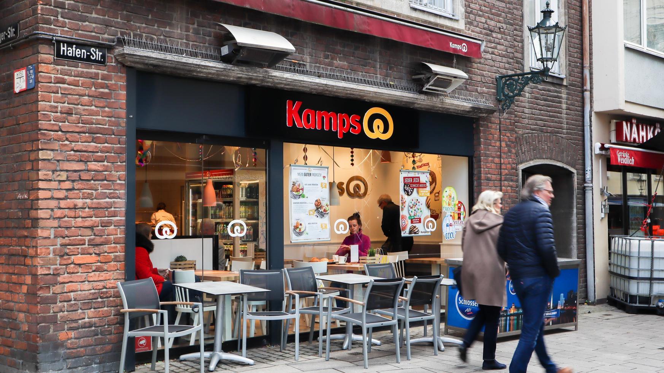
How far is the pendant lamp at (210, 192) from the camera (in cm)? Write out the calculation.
Edge pixels: (209, 178), (209, 206)
Physical size: about 31.7 cm
Apparent size = 206 - 178 = 28 px
Focal length: about 650 px
Depth = focal length * physical size / apparent size = 650 * 31.7 / 28 = 735.9 cm
